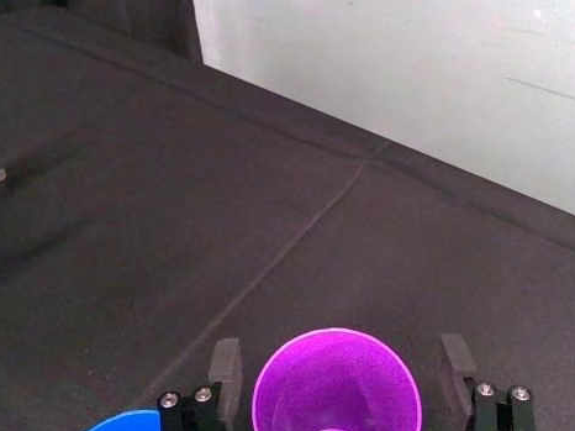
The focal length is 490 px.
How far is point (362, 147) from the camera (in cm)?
44.5
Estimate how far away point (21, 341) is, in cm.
30.7
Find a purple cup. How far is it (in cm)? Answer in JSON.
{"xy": [335, 390], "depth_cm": 22.3}
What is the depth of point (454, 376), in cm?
15.7
